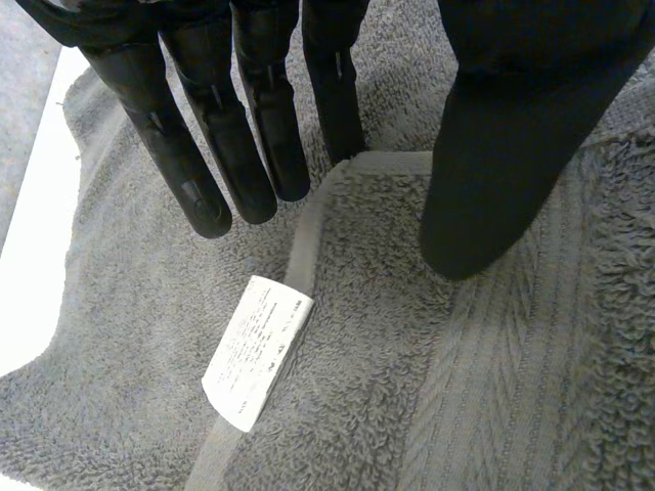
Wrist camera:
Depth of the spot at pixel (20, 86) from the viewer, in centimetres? Its depth is about 60.3 cm.
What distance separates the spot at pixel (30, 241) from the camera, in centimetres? About 48.9 cm.
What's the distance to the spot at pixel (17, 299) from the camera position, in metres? I'd say 0.462 m.
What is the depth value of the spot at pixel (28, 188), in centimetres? Maybe 55.1 cm.
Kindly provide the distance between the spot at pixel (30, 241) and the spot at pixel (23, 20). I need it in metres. approx 0.396 m
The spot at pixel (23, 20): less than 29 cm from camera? nope
